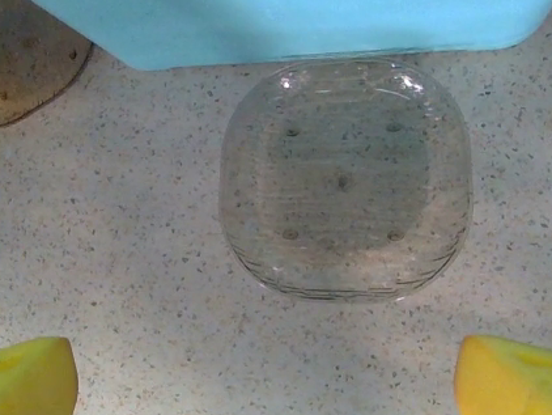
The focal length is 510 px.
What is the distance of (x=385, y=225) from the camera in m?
0.30

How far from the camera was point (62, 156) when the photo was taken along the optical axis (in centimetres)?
36.6

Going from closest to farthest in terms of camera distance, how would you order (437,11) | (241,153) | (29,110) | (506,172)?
(437,11) → (506,172) → (241,153) → (29,110)

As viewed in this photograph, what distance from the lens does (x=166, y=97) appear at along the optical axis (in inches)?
13.93

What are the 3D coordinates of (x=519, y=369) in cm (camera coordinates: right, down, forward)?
(3.6, 2.4, 7.7)

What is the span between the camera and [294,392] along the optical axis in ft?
0.99

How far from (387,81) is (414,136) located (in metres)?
0.04

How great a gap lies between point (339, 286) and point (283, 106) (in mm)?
119

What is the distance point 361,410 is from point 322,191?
0.13 metres

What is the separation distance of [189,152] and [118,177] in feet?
0.18

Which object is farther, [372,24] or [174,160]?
[174,160]

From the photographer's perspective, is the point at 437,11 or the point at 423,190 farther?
the point at 423,190

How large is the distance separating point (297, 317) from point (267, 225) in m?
0.06

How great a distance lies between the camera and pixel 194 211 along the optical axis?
33.5cm

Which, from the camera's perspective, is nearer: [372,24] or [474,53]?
[372,24]

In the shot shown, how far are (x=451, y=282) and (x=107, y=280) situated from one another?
0.22 metres

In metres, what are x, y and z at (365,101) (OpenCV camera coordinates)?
(0.056, -0.066, 0.319)

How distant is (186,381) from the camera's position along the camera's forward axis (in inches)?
12.54

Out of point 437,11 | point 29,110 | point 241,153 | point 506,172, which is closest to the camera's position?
point 437,11

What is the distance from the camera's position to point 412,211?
0.30m

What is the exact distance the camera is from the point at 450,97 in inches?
11.87

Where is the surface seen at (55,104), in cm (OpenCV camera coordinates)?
(-16.7, -7.8, 37.6)

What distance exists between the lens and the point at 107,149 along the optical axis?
1.176ft
